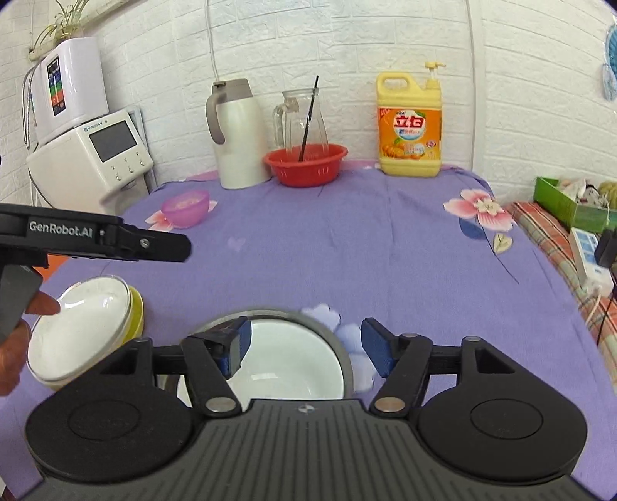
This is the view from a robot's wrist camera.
The distance between the camera and pixel column 186, row 202 comes out to 54 cm.
The camera is separated from pixel column 284, row 255 by 39 cm.
Measured from the camera, pixel column 221, row 256 is 40 cm away.
